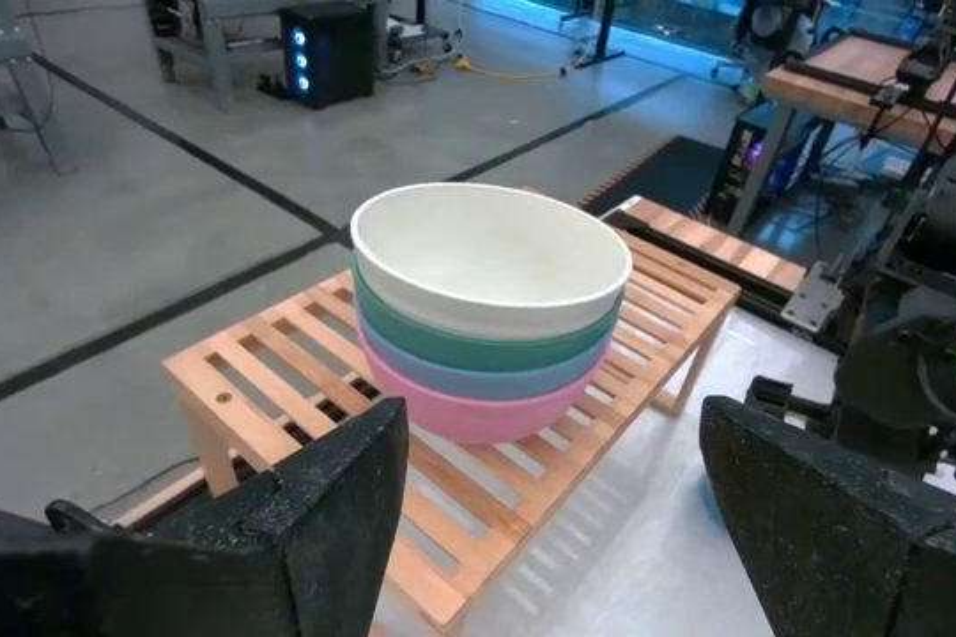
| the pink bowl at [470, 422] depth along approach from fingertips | 16.8 centimeters |
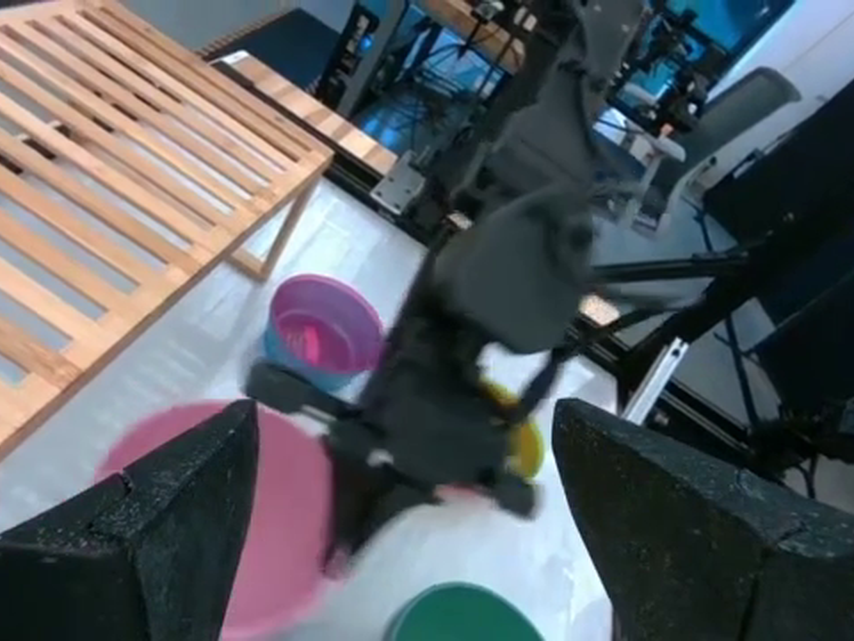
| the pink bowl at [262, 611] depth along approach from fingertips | 16.4 centimeters |
